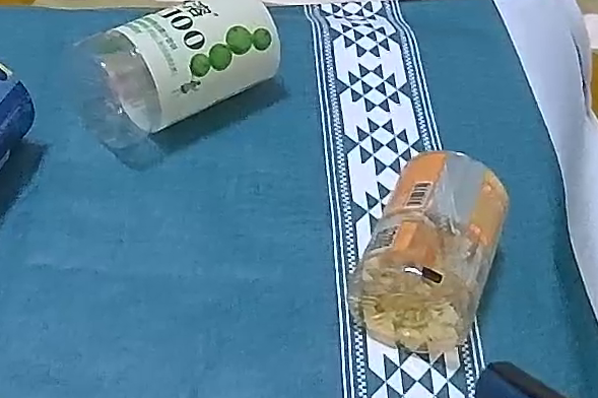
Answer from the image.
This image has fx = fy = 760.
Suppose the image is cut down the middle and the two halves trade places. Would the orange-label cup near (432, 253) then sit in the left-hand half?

Yes

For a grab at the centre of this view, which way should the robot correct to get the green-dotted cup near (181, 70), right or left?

Left

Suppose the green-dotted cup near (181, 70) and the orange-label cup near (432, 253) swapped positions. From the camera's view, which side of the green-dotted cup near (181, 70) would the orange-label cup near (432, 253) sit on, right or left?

Left

